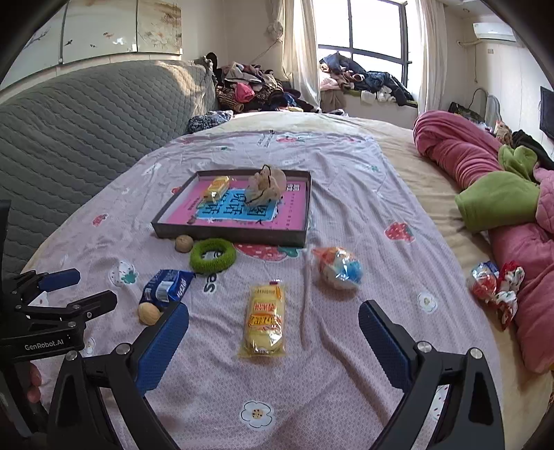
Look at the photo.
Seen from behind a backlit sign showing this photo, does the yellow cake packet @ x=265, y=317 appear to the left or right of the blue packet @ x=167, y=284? left
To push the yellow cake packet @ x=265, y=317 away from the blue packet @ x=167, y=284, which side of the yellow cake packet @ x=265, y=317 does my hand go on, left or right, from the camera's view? left
